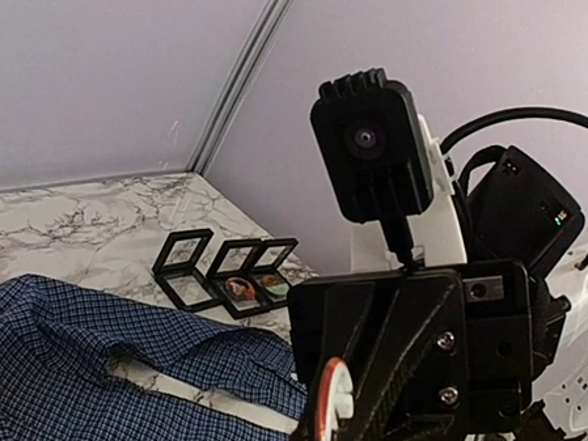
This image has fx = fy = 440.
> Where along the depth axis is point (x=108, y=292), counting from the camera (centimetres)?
49.2
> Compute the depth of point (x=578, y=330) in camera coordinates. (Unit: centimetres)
26.5
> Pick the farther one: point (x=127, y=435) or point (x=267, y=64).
point (x=267, y=64)
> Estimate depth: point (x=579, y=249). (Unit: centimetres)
29.2
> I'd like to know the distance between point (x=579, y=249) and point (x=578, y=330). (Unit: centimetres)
6.5
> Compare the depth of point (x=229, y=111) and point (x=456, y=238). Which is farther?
point (x=229, y=111)
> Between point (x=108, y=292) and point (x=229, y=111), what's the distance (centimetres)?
48.9
